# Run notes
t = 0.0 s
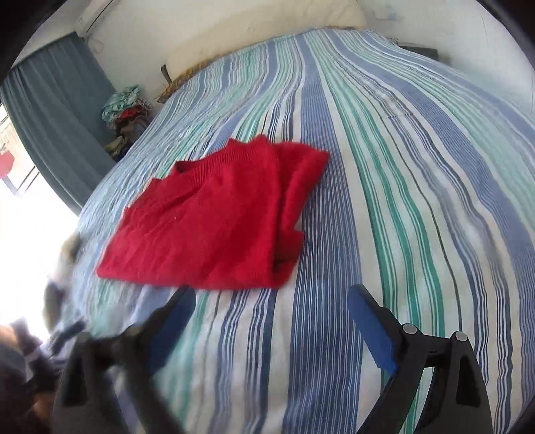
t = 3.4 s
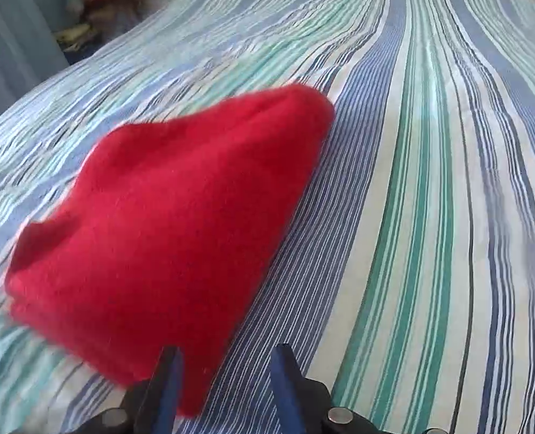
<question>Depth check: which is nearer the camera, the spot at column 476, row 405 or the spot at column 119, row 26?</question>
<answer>the spot at column 476, row 405</answer>
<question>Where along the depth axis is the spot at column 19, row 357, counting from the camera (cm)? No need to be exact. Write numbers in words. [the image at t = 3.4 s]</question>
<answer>sixteen centimetres</answer>
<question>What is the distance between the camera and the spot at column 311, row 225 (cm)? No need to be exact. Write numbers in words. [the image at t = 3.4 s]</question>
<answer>twenty centimetres</answer>
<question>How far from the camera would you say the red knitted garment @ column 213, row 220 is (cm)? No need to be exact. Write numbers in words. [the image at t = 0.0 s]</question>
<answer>twenty-four centimetres</answer>
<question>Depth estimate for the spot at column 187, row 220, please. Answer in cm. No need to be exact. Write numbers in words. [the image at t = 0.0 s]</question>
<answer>twenty-six centimetres</answer>
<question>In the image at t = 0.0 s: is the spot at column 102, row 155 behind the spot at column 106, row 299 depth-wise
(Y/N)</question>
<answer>Y</answer>
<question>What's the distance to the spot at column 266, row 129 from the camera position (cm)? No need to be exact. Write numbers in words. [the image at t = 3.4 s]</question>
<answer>twenty-four centimetres</answer>
